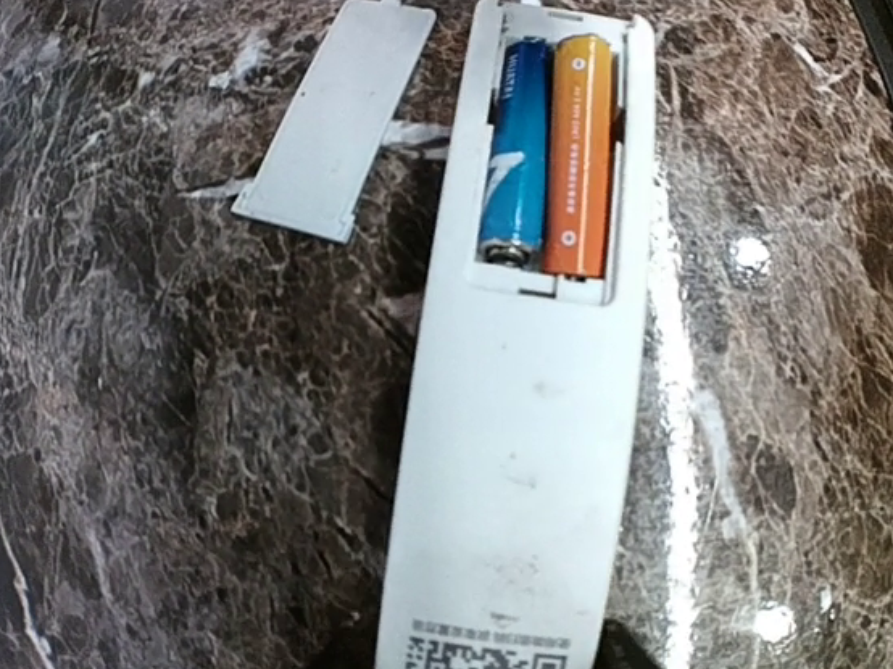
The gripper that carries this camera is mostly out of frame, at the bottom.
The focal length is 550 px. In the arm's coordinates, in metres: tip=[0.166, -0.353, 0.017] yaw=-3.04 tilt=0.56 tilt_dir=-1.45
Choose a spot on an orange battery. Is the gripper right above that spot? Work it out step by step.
Orange battery: pixel (582, 79)
Spot straight below the gripper: (480, 650)
Offset right in the picture ≈ 0.020 m
Offset up in the picture ≈ 0.100 m
Picture right, in the arm's axes = (cos(yaw), sin(yaw)) = (cos(-3.04), sin(-3.04)) = (-0.995, -0.101)
Picture up, in the arm's axes = (-sin(yaw), cos(yaw)) = (0.101, -0.995)
Move = offset right · picture right + offset up · picture up = 0.020 · (-0.995, -0.101) + 0.100 · (0.101, -0.995) = (-0.010, -0.102) m
Goal = tip + move = (0.166, -0.353) + (-0.010, -0.102) = (0.156, -0.455) m
Length of the move = √((-0.010)² + (-0.102)²) = 0.102 m
Lined up (within 0.02 m)? 0.102 ≥ 0.02, so no
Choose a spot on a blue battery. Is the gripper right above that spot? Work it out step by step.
Blue battery: pixel (518, 170)
Spot straight below the gripper: (480, 650)
Offset right in the picture ≈ 0.008 m
Offset up in the picture ≈ 0.084 m
Picture right, in the arm's axes = (cos(yaw), sin(yaw)) = (cos(-3.04), sin(-3.04)) = (-0.995, -0.101)
Picture up, in the arm's axes = (-sin(yaw), cos(yaw)) = (0.101, -0.995)
Move = offset right · picture right + offset up · picture up = 0.008 · (-0.995, -0.101) + 0.084 · (0.101, -0.995) = (0.001, -0.084) m
Goal = tip + move = (0.166, -0.353) + (0.001, -0.084) = (0.167, -0.437) m
Length of the move = √(0.001² + (-0.084)²) = 0.084 m
Lined up (within 0.02 m)? 0.084 ≥ 0.02, so no
